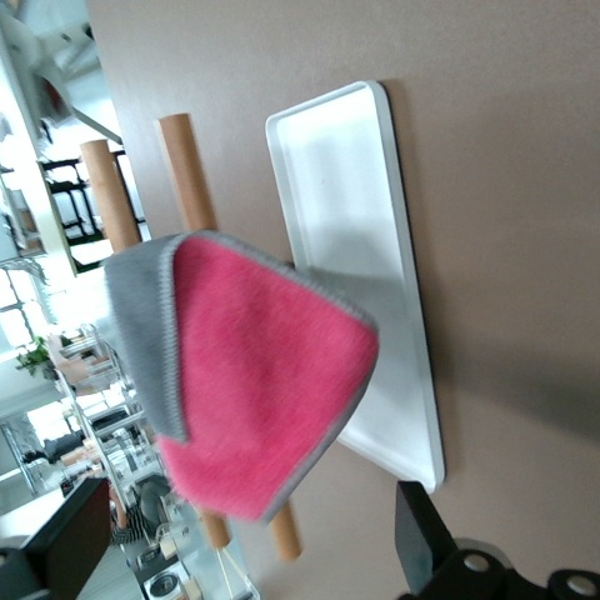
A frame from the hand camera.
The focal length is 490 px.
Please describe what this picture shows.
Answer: A pink and grey cloth hangs over wooden rods beside a white rectangular tray on a brown surface, with dark gripper parts at the lower edge and a cluttered room in the background.
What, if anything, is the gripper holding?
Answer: Nothing
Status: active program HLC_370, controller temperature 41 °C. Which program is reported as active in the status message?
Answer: The active program is HLC_370.
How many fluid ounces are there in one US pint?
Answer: 16 fluid ounces
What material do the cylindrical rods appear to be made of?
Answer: Wood
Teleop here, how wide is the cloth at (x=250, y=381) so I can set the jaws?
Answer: 12.5 centimeters
